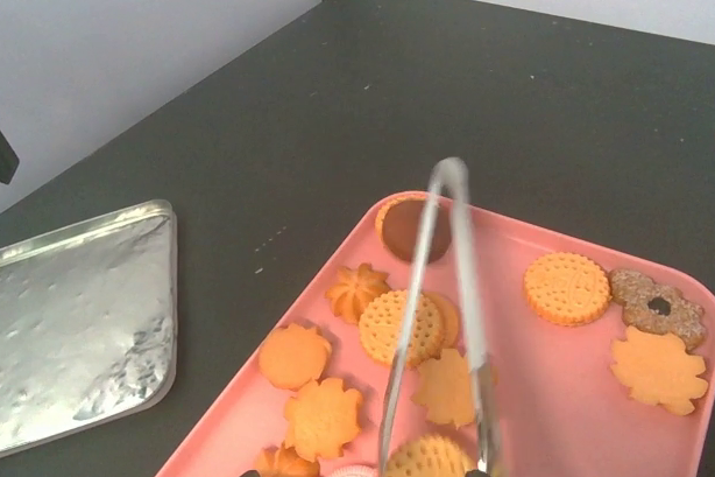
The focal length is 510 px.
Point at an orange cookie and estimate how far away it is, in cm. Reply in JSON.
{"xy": [567, 286], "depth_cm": 28.7}
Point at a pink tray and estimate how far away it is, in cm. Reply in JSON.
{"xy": [601, 444], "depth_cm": 23.8}
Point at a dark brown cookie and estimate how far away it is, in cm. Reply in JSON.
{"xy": [659, 313], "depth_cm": 26.9}
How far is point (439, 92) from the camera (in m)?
0.465
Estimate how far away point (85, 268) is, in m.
0.396
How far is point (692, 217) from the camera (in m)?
0.317
